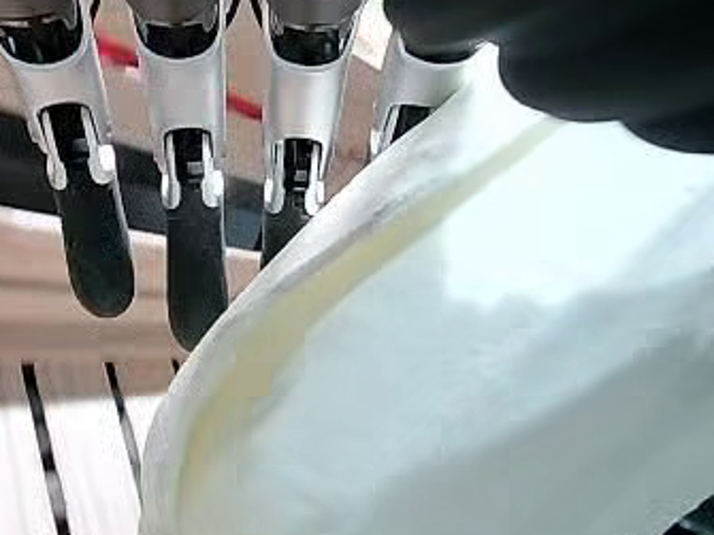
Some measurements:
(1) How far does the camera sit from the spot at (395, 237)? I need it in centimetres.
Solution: 11.4 centimetres
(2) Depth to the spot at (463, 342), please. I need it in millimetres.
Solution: 111 millimetres
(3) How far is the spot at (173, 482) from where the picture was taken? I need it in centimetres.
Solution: 10.4 centimetres
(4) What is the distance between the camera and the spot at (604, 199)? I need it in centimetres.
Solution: 12.7 centimetres
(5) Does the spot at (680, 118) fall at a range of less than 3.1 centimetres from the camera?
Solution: nope
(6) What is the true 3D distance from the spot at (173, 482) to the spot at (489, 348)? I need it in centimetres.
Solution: 5.6 centimetres
